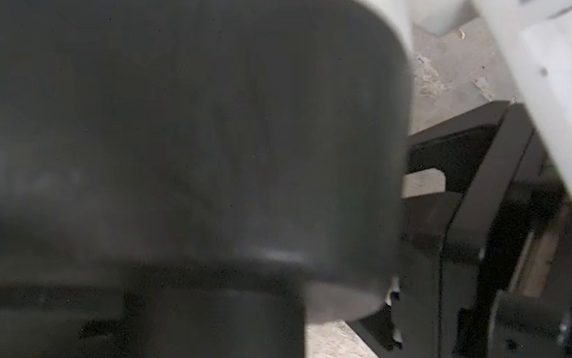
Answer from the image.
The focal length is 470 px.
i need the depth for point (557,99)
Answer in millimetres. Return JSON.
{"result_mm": 108}
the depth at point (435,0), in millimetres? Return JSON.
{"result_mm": 113}
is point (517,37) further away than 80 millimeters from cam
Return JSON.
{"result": true}
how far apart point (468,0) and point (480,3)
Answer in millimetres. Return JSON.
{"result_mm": 3}
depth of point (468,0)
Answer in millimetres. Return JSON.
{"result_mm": 111}
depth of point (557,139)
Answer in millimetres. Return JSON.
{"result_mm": 110}
